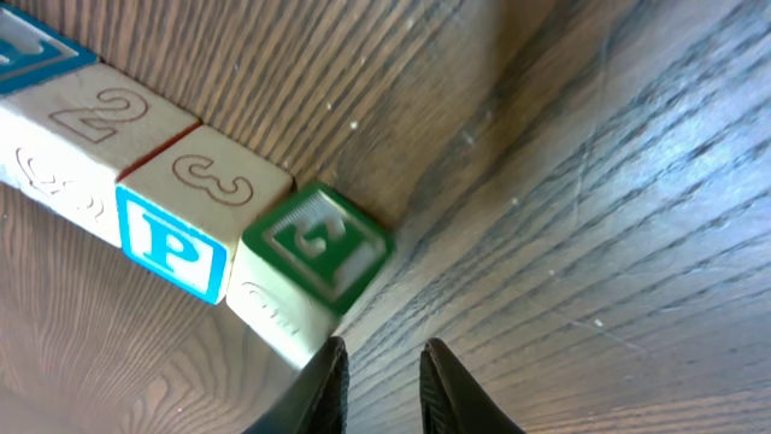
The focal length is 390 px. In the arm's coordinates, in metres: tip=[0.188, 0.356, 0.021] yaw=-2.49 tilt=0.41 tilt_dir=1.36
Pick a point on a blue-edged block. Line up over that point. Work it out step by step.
Blue-edged block: at (181, 253)
Spot straight below the gripper: (413, 271)
Offset right in the image ≈ -0.054 m
Offset up in the image ≈ 0.016 m
Image right, in the arm's axes = (cos(yaw), sin(yaw)) = (cos(-2.49), sin(-2.49)) = (-0.795, -0.606)
Image up, in the arm's axes = (-sin(yaw), cos(yaw)) = (0.606, -0.795)
Move = offset right × image right + offset up × image up = -0.054 × (-0.795, -0.606) + 0.016 × (0.606, -0.795) = (0.053, 0.020) m
New position = tip + move = (0.188, 0.356) + (0.053, 0.020) = (0.241, 0.376) m
Length of the move = √(0.053² + 0.020²) = 0.057 m
Already lined up (within 0.02 m)? 0.057 ≥ 0.02, so no
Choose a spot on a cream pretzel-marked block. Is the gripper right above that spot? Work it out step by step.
Cream pretzel-marked block: at (194, 197)
Spot straight below the gripper: (413, 271)
Offset right in the image ≈ -0.052 m
Offset up in the image ≈ 0.029 m
Image right, in the arm's axes = (cos(yaw), sin(yaw)) = (cos(-2.49), sin(-2.49)) = (-0.795, -0.606)
Image up, in the arm's axes = (-sin(yaw), cos(yaw)) = (0.606, -0.795)
Move = offset right × image right + offset up × image up = -0.052 × (-0.795, -0.606) + 0.029 × (0.606, -0.795) = (0.059, 0.008) m
New position = tip + move = (0.188, 0.356) + (0.059, 0.008) = (0.247, 0.364) m
Length of the move = √(0.059² + 0.008²) = 0.060 m
Lined up (within 0.02 m)? 0.060 ≥ 0.02, so no
